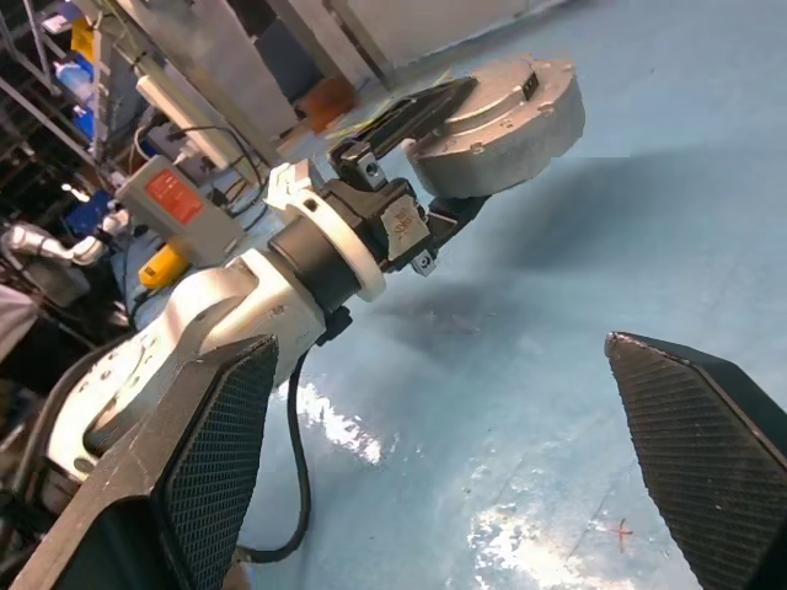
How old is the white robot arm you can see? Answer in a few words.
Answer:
Can't tell from the photo.
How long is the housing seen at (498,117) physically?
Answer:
The length of the housing seen at (498,117) is about 83 millimeters.
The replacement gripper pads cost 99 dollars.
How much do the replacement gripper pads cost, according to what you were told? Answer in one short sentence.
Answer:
The replacement gripper pads cost 99 dollars.
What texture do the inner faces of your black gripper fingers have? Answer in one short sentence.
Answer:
They have a fine grid of small raised bumps.
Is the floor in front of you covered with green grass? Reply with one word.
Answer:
No
